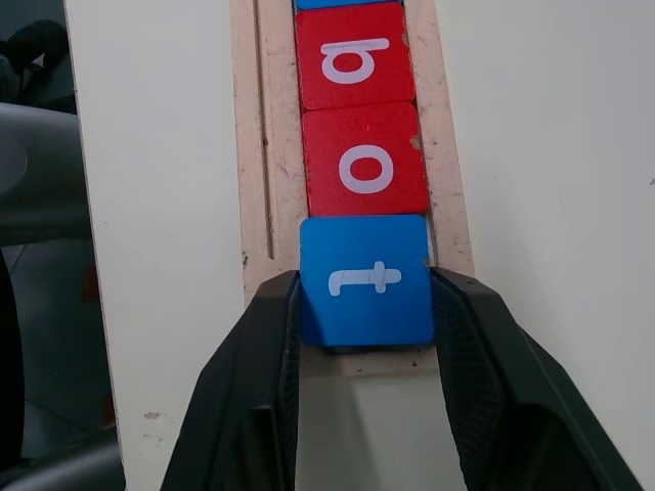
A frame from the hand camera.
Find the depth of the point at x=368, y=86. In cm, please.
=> about 10.7 centimeters
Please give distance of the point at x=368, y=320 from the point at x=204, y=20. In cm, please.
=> about 10.6 centimeters
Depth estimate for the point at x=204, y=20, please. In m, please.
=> about 0.126 meters
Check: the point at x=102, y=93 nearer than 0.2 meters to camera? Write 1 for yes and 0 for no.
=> 1
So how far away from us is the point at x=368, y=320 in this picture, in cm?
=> about 9.1 centimeters
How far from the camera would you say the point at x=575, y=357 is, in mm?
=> about 110 millimeters
